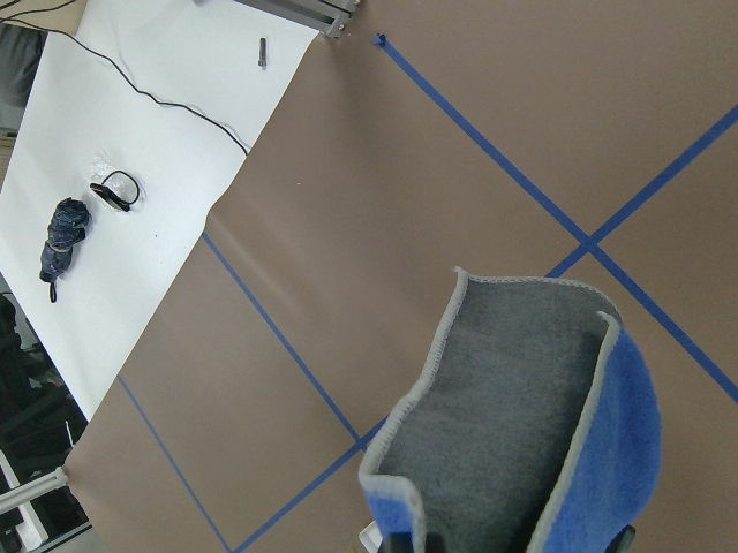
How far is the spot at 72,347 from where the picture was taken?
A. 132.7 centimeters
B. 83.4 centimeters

A

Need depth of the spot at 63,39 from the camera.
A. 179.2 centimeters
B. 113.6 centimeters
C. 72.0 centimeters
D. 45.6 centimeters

B

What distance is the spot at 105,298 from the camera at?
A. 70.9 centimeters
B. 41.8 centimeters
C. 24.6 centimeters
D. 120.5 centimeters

D

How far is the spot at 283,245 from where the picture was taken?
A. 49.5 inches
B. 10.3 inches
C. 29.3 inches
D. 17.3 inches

C

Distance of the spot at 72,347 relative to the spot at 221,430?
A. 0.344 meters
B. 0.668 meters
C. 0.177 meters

B

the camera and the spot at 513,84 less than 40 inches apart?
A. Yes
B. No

A

